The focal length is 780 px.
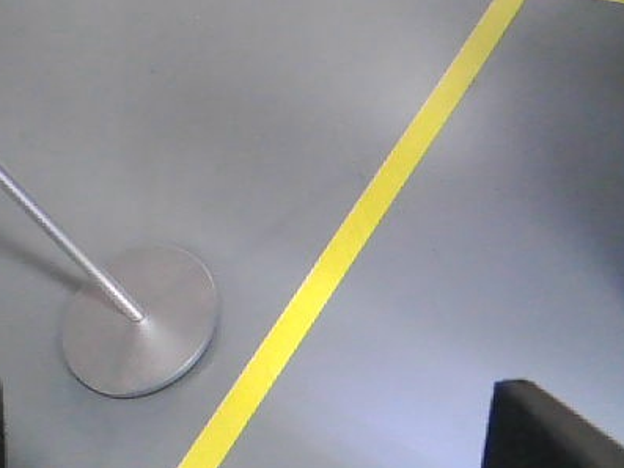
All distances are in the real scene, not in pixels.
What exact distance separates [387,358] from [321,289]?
0.166 m

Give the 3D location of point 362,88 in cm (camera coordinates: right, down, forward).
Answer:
(9.4, -27.1, 146.3)

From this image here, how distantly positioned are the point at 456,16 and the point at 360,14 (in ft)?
0.635

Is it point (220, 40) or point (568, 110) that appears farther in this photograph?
point (220, 40)

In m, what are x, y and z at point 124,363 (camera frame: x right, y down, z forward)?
(-0.304, 0.213, 1.246)

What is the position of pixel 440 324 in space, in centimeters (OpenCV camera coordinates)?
(18.8, 13.3, 115.1)

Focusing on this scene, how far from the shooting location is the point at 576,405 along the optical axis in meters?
1.037

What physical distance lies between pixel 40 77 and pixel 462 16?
96.7 centimetres

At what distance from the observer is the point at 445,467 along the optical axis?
40.72 inches

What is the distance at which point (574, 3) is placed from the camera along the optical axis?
4.643 ft

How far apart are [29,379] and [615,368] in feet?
3.046

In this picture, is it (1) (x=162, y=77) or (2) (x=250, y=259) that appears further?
(1) (x=162, y=77)

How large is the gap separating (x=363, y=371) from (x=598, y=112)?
563 millimetres

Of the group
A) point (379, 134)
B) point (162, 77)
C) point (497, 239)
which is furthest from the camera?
point (162, 77)

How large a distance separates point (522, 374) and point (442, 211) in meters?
0.304

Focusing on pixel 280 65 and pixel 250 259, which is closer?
pixel 250 259

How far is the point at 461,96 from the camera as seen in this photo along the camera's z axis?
54.36 inches

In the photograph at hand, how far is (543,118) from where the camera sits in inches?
51.26

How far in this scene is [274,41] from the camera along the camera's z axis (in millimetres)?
1607

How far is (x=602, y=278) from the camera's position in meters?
1.125

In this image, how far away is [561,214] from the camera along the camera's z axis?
3.931ft

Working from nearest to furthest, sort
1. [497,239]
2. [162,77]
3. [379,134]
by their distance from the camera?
[497,239] < [379,134] < [162,77]

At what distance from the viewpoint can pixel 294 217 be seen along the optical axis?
1.341 m
